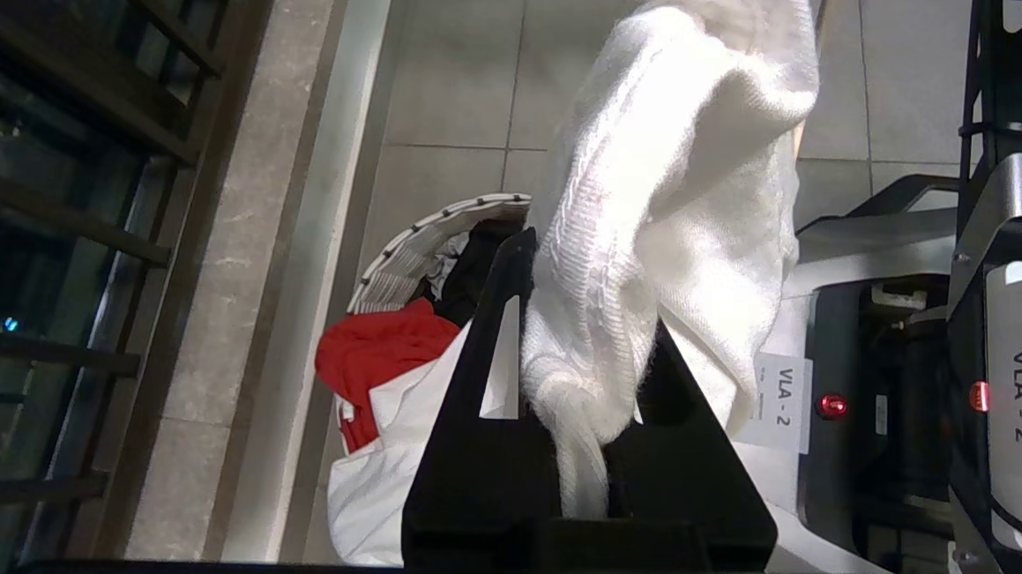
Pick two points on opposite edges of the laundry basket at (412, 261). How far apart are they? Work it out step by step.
Real size ≈ 21.0 cm
Opposite edges: (346, 310), (505, 193)
Size in the image = √((505 - 346)² + (310 - 193)²) = 197 px
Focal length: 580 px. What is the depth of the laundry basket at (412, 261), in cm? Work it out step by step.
Depth = focal length · real size / size in the image = 580 · 21.0 / 197 = 61.8 cm
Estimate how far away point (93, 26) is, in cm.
61.5
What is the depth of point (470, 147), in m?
1.03
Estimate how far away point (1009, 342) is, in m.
0.39
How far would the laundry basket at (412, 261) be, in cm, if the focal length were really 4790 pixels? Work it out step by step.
Depth = focal length · real size / size in the image = 4790 · 21.0 / 197 = 510.6 cm
